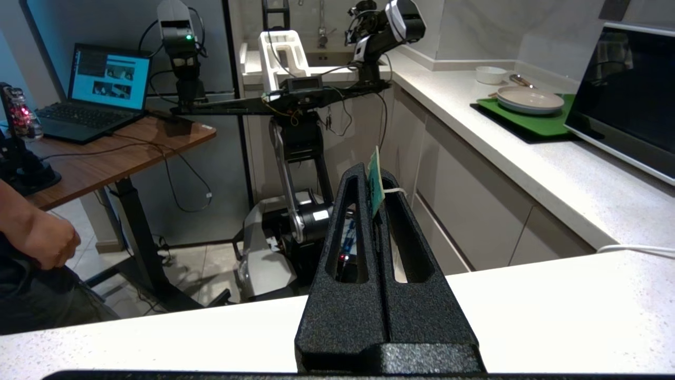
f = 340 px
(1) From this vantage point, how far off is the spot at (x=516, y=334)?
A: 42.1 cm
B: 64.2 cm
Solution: A
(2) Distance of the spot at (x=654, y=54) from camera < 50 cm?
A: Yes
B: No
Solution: B
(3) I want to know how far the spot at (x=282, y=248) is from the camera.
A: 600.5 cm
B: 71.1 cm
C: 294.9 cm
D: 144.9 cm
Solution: D
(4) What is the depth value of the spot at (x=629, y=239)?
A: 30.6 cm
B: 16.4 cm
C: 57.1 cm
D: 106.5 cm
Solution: C
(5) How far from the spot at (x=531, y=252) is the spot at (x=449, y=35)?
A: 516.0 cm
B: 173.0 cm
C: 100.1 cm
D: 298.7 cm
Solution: C
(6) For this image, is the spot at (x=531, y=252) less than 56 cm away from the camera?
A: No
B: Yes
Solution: A
